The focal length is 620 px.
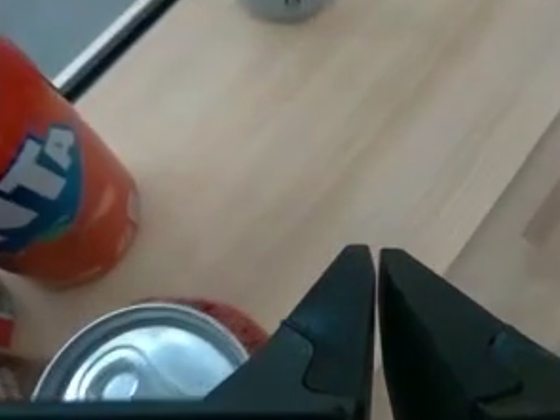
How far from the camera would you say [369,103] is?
0.29m

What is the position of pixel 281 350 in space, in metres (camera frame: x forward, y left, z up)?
(0.069, 0.000, -0.015)

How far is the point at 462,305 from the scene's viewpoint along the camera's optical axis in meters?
0.08

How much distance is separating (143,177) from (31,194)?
0.10 metres

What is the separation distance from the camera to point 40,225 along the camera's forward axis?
21.5cm

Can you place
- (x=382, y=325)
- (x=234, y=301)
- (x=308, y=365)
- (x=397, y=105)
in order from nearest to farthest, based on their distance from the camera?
(x=308, y=365) < (x=382, y=325) < (x=234, y=301) < (x=397, y=105)

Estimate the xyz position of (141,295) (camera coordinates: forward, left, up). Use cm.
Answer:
(27.6, 6.0, -3.7)

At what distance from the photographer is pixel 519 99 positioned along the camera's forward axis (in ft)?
0.94

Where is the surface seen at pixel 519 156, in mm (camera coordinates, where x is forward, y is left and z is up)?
(277, -111, 25)

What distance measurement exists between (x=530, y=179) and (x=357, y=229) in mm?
110

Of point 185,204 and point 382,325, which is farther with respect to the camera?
point 185,204

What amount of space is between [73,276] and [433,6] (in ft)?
0.71

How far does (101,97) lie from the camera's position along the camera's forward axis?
1.021 ft

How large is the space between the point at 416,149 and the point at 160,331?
6.84 inches

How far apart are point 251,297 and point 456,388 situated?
210 millimetres

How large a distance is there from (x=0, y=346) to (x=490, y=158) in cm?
22.5

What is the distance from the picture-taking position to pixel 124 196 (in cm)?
26.1

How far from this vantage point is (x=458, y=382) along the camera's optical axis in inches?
2.46

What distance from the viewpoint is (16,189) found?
193 mm

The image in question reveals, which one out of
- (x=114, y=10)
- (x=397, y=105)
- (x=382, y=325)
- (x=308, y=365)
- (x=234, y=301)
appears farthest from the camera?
(x=114, y=10)

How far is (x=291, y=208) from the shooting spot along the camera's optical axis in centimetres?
28.1

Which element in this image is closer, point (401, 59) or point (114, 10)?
point (401, 59)

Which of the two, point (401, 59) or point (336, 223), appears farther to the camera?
point (401, 59)
